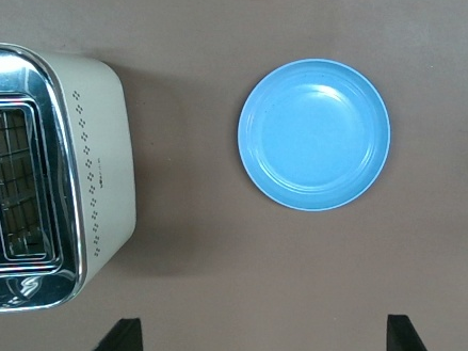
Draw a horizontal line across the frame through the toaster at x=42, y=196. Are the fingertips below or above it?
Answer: below
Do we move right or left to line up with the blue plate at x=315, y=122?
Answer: right
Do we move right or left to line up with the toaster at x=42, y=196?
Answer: left
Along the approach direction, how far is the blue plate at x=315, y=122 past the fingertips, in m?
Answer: about 0.393 m
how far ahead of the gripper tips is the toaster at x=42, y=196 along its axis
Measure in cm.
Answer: about 21.5 cm
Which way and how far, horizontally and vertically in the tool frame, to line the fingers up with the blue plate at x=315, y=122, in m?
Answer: 0.038 m right / 0.092 m up
